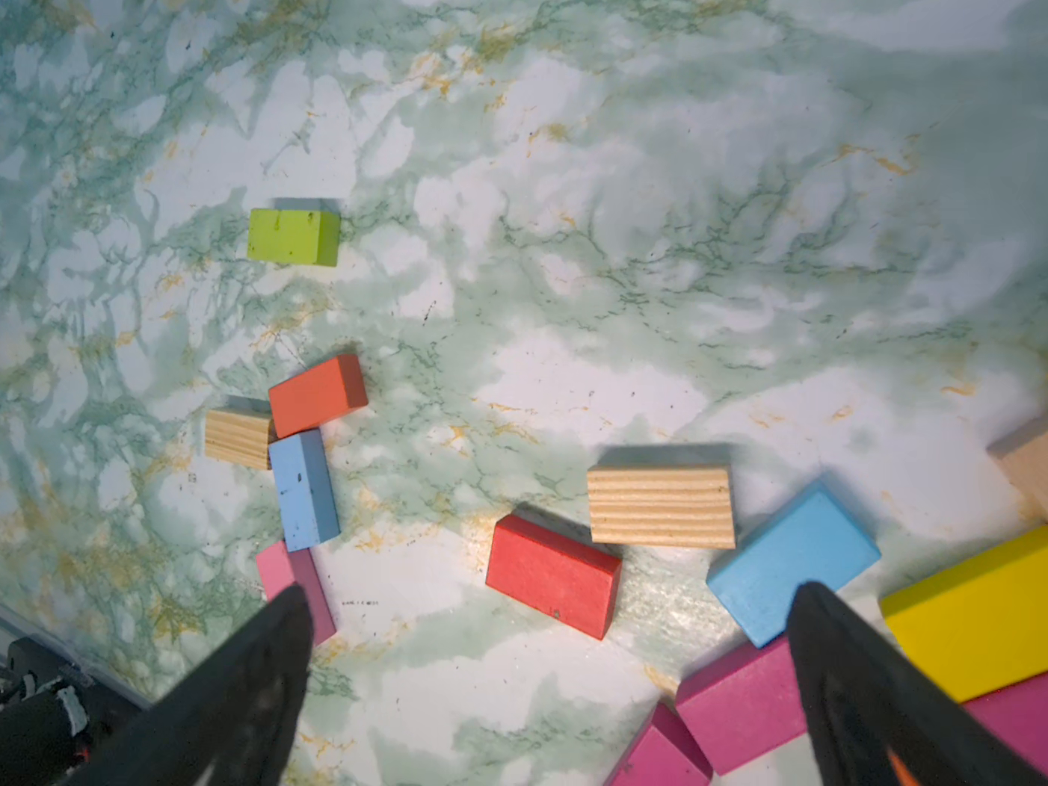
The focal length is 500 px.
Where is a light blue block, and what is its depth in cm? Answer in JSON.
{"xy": [811, 545], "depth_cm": 18.3}
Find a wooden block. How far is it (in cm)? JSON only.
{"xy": [652, 507], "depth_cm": 20.5}
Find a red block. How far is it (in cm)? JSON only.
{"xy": [552, 572], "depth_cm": 22.0}
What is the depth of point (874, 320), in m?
0.189
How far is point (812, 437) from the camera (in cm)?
19.6
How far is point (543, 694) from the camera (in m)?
0.236
